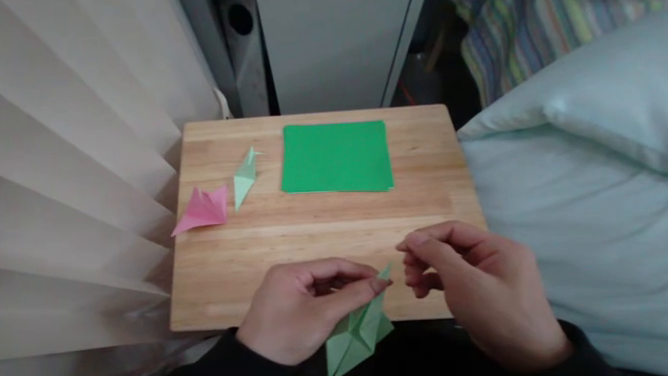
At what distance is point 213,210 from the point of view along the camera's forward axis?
1.313 feet

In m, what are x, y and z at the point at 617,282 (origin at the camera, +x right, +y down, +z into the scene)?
(0.278, 0.125, 0.323)

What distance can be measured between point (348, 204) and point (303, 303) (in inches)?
10.21

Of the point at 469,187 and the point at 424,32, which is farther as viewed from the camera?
the point at 424,32

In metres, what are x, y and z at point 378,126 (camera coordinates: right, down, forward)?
(0.063, -0.116, 0.518)

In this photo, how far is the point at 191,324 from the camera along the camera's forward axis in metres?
0.319

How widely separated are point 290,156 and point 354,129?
109 millimetres

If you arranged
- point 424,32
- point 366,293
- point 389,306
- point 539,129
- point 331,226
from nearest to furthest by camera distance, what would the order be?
point 366,293 → point 389,306 → point 331,226 → point 539,129 → point 424,32

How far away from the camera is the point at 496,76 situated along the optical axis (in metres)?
0.716

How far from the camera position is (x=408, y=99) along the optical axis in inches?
43.83

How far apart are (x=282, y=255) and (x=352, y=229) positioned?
0.101 metres

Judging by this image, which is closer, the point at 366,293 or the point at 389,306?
the point at 366,293

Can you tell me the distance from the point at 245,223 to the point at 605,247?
39.8 cm

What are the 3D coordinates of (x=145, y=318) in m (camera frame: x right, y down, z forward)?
(-0.255, 0.230, 0.372)

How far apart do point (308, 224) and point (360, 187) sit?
0.328 ft

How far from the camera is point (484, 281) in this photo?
0.186m

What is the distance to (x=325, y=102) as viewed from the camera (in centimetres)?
79.2

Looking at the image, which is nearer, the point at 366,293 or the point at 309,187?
the point at 366,293

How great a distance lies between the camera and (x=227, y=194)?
0.438m

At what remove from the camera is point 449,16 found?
1.179m

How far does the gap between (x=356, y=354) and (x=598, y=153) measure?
387mm

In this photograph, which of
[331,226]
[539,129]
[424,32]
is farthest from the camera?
[424,32]

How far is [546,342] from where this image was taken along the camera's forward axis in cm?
16.6
